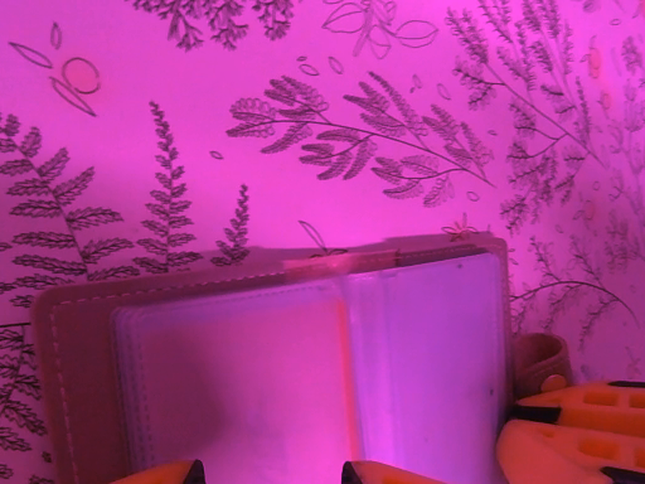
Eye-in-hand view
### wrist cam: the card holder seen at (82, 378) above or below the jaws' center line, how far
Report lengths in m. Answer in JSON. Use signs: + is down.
{"down_m": -0.014}

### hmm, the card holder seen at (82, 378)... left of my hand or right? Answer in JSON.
{"result": "left"}

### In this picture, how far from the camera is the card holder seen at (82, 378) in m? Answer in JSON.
{"result_m": 0.100}

